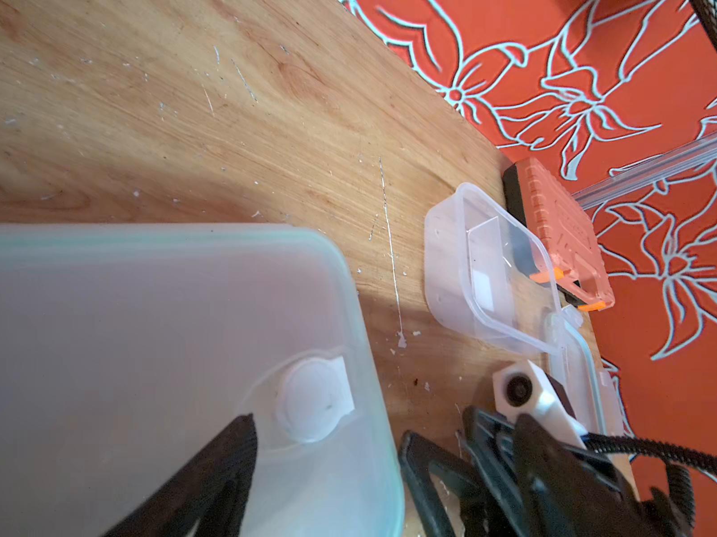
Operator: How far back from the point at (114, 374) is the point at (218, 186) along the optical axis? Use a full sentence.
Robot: The distance from the camera to the point at (218, 186) exceeds that to the point at (114, 374) by 5.2 centimetres.
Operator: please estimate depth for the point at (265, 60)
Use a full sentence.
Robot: The distance between the lens and the point at (265, 60) is 24.6 centimetres.
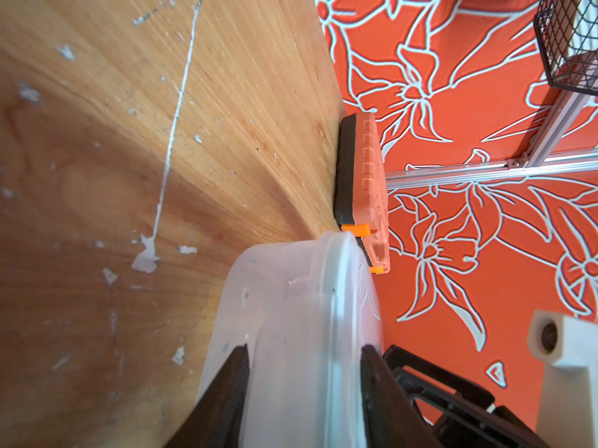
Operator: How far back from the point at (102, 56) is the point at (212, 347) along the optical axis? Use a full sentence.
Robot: The distance from the camera to the point at (212, 347) exceeds that to the point at (102, 56) by 4.1 centimetres.
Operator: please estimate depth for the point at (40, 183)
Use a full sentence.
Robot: The distance between the lens and the point at (40, 183) is 7.1 centimetres.
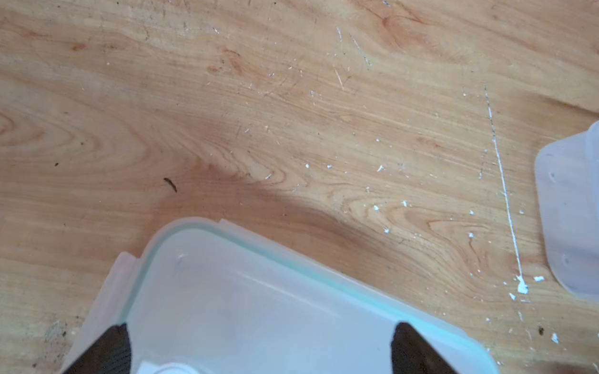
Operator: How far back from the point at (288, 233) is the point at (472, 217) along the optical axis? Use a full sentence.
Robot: The distance from the camera to the point at (472, 217) exceeds that to the point at (288, 233) by 6.2 centimetres.
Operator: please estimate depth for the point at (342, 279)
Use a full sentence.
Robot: The distance between the lens and the point at (342, 279) is 24.4 centimetres.
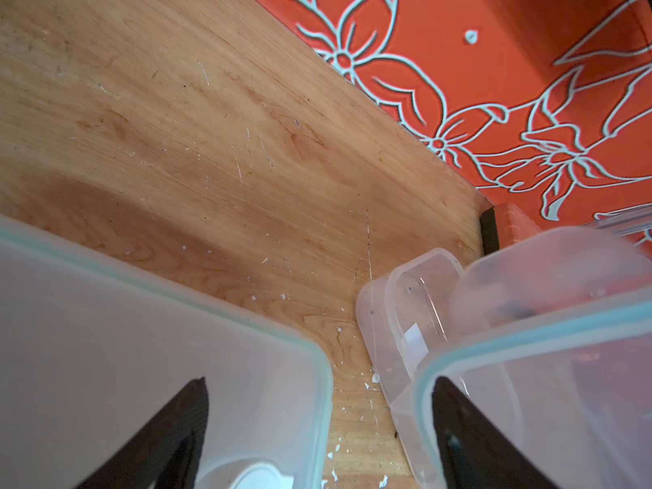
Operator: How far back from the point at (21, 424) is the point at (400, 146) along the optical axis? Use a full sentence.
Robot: The distance from the camera to the point at (400, 146) exceeds that to the point at (21, 424) by 30.1 centimetres.
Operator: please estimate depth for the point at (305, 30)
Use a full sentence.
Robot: The distance between the lens and the point at (305, 30) is 36.1 centimetres.
